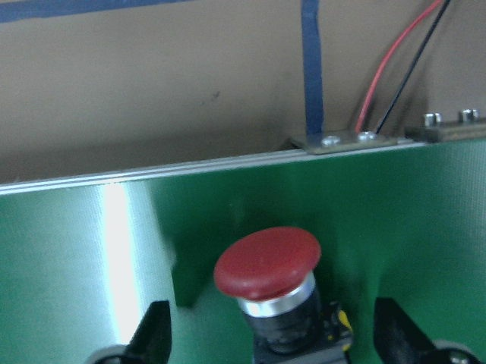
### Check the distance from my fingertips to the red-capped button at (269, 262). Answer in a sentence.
Measured from the fingertips, the red-capped button at (269, 262) is 46 millimetres away.

